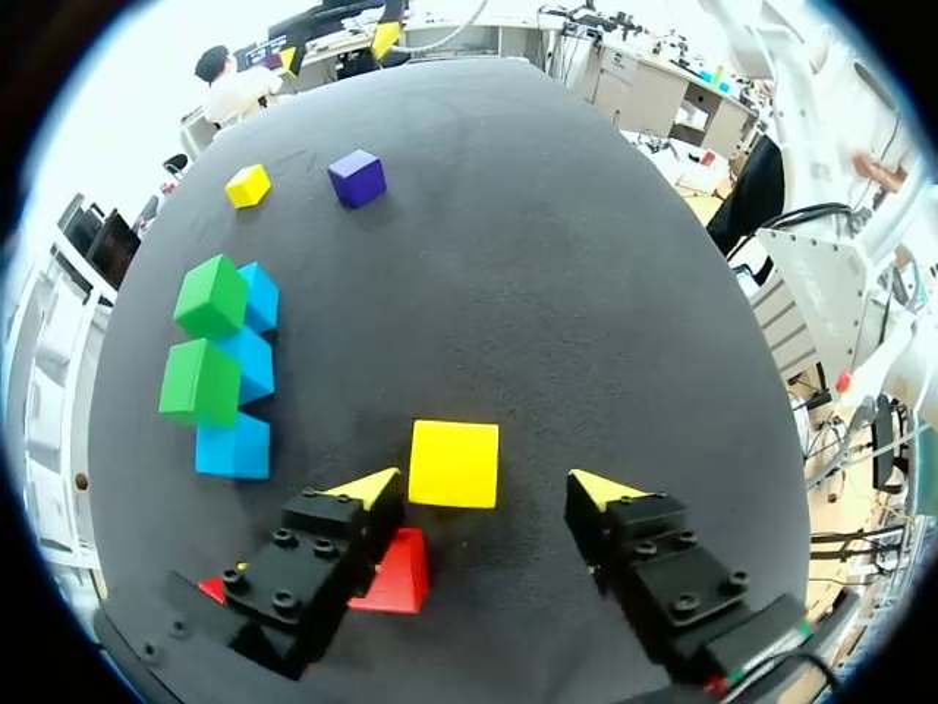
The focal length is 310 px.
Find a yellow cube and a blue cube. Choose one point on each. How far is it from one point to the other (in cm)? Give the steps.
Yellow cube: at (455, 455), depth: about 10.7 cm
Blue cube: at (261, 289), depth: about 14.1 cm
Gap across the image: about 13.9 cm
Depth gap = 14.1 - 10.7 = 3.4 cm
Straight-line distance = sqrt(gap across the image^2 + depth gap^2) = sqrt(13.9^2 + 3.4^2) = 14.3 cm
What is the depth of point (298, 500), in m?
0.069
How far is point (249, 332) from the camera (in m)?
0.128
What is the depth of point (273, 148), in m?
0.257
